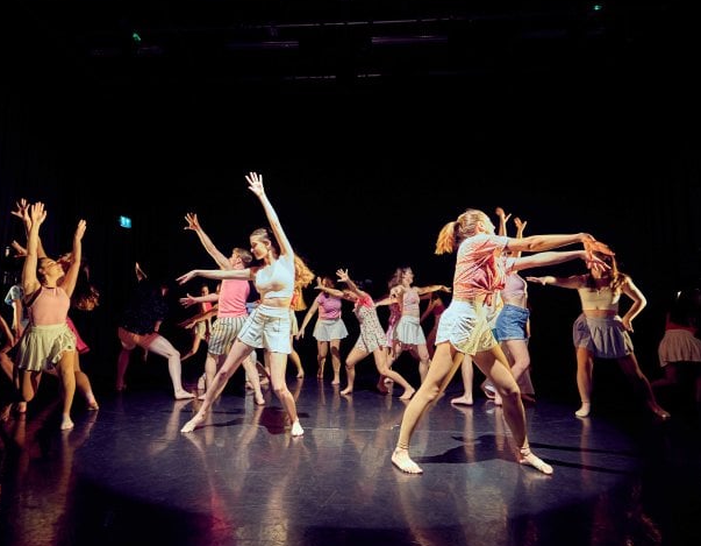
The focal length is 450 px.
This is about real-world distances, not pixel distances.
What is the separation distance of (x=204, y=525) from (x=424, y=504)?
1.23 m

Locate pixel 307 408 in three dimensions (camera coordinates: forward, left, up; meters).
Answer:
(5.60, 0.55, -1.71)

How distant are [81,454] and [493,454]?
3.31m

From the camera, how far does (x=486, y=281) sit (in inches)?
123

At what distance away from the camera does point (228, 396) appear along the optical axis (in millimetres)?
6541

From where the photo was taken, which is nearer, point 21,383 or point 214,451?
point 214,451

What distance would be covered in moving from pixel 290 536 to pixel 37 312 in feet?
11.9

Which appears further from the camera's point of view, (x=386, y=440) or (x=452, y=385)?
(x=452, y=385)

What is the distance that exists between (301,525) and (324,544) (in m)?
0.24

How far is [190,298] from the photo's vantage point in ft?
15.3

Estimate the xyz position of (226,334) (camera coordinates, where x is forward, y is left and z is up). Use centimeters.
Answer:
(541, 153, -76)

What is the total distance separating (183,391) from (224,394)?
2.70 feet

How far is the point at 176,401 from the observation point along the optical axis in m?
5.93

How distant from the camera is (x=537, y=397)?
6.58 m

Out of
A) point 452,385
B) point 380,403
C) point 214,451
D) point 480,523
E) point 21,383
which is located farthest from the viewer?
point 452,385

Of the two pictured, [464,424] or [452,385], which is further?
[452,385]

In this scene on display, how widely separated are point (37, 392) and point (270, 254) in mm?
4831

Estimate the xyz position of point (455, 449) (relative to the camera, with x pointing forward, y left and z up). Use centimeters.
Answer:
(378, -88, -149)

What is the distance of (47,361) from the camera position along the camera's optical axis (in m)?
4.18

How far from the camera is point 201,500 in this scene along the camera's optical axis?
257 cm

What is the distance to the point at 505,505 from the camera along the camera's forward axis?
101 inches

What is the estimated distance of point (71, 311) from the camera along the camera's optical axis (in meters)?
9.03

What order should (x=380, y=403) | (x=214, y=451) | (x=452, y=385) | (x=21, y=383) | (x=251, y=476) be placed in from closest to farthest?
1. (x=251, y=476)
2. (x=214, y=451)
3. (x=21, y=383)
4. (x=380, y=403)
5. (x=452, y=385)
